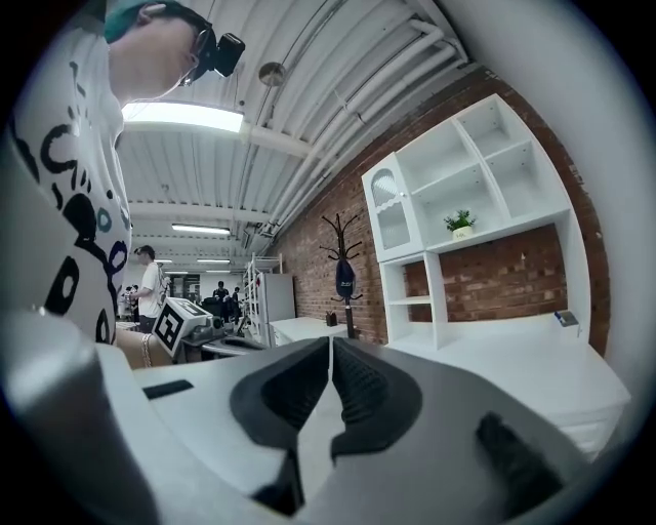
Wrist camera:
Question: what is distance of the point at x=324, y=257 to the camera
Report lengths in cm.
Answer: 208.5 centimeters.

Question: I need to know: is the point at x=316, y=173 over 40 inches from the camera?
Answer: Yes.

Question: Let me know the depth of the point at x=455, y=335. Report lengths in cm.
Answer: 70.3 centimeters.

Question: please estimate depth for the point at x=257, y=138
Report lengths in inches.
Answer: 53.4 inches.

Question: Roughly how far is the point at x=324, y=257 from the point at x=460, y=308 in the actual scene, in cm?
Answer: 162.0 centimeters.

